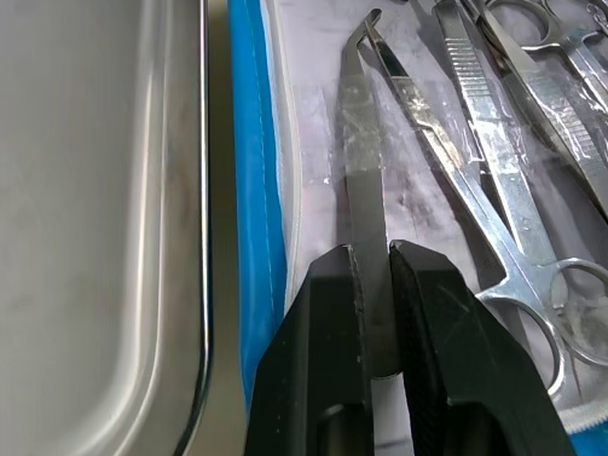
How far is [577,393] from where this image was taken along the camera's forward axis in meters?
0.105

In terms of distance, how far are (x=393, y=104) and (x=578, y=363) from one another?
0.080 metres

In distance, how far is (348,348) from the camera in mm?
66

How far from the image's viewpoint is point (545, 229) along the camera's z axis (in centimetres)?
11.9

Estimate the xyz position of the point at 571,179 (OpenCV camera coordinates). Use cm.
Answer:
(7.3, -1.3, 12.5)

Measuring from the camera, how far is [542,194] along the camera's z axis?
123mm

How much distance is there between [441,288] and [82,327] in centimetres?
10.1

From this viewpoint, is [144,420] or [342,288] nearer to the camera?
[342,288]

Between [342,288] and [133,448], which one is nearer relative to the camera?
[342,288]

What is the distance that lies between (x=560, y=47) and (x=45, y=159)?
0.561ft

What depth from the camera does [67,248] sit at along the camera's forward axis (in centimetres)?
14.2

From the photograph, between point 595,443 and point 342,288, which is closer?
point 342,288

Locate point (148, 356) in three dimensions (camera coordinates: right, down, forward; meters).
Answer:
(-0.037, 0.031, 0.117)

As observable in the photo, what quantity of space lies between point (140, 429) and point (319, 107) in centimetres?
9.0

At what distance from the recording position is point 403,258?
0.286 ft

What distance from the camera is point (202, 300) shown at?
10.2cm

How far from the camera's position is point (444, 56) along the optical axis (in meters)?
0.144

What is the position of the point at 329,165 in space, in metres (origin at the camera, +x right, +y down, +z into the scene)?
(0.007, -0.016, 0.119)

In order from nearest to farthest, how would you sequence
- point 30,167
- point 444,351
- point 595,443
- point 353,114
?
point 444,351, point 595,443, point 353,114, point 30,167

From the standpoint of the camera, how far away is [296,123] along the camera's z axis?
0.125m

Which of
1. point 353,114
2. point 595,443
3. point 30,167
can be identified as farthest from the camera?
point 30,167

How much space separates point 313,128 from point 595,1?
113 mm
